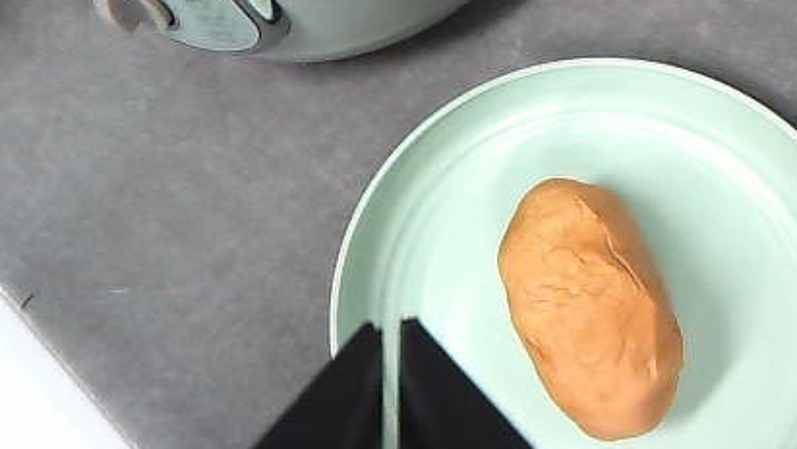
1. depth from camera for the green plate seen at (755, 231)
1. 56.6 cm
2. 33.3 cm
2. 33.3 cm
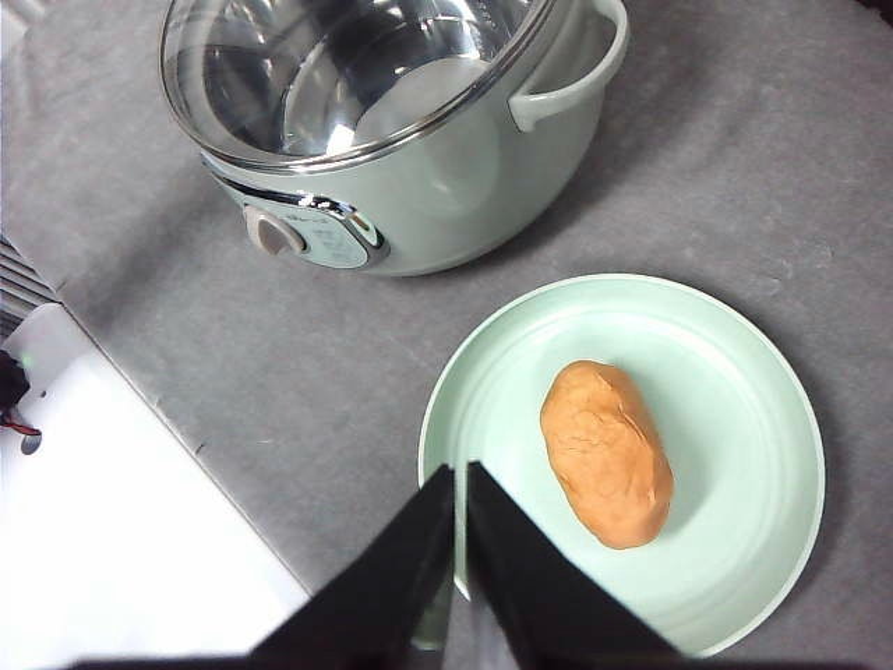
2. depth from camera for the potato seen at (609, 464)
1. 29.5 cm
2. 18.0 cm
1. 29.5 cm
